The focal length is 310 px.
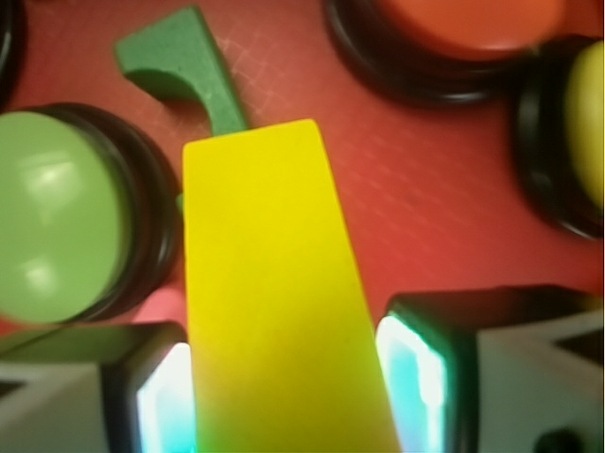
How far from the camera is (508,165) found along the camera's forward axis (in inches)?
5.05

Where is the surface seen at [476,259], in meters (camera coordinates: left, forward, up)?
(-0.082, 0.132, -0.012)

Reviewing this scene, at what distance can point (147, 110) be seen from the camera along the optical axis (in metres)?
0.128

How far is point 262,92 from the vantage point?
0.129 meters

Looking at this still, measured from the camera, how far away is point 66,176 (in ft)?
0.327

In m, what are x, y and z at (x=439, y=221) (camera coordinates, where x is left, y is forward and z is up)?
(-0.065, 0.132, 0.004)

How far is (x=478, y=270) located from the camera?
0.133 meters

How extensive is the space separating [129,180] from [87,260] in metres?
0.031

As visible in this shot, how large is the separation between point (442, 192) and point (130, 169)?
0.125 m

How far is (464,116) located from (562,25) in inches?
2.64

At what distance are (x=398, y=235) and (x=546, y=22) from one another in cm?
9.2

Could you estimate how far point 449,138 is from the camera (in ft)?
0.424

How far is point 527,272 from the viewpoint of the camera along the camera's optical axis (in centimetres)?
13.2

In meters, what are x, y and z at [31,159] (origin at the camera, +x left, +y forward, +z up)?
(0.087, 0.099, 0.024)

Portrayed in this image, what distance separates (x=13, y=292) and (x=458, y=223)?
175 millimetres

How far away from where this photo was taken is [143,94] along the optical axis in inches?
5.03

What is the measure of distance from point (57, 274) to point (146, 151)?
56 millimetres

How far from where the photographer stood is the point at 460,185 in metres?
0.131
